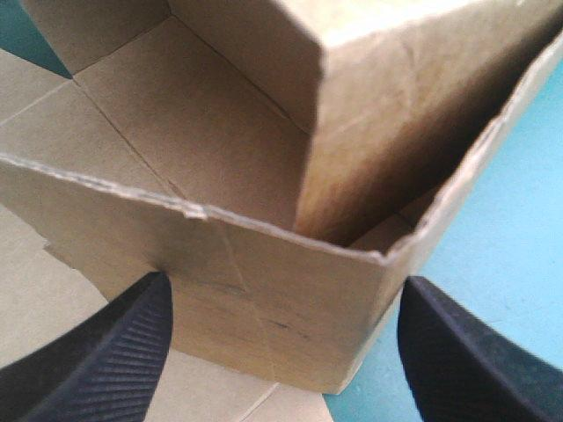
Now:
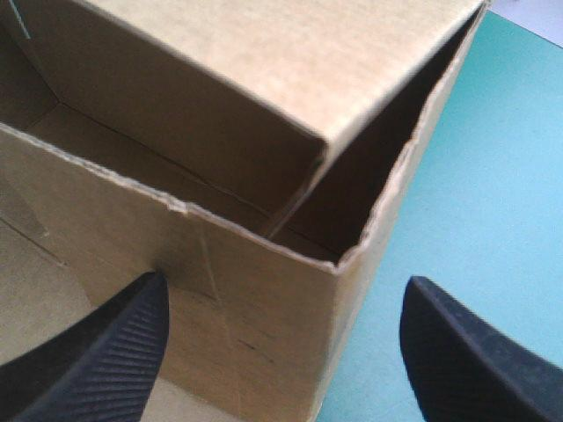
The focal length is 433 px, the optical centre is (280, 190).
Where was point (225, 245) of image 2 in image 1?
moved
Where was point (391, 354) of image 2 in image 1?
[469, 282]
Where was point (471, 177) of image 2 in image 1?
out of view
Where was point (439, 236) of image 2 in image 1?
[539, 174]
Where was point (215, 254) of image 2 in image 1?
moved
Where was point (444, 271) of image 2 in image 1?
[540, 210]
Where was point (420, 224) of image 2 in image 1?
[520, 160]
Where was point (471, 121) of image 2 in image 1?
out of view
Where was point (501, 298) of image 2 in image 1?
out of view
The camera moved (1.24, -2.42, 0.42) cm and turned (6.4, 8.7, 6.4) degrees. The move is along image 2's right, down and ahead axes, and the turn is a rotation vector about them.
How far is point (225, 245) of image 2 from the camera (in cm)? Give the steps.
Match in image 1: it moved, so can't triangulate
Depth ≈ 9.7 cm
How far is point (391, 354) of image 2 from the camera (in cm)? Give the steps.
Match in image 1: (469, 282)
Lens distortion: small
With the camera's turn undone = (469, 282) rotated by (-6.4, -8.7, -6.4) degrees = (410, 310)
Shift in y = 310 − 354 = -44 px
Pixels from centre = 310 − 190 = 120 px
Depth = (focal length × move down − pixels from centre × move ahead) / shift = (433 × (-2.42) − 120 × 0.42) / (-44) = (-1047.86 − 50.4) / (-44) = -1098.26 / (-44) = 25.0 cm
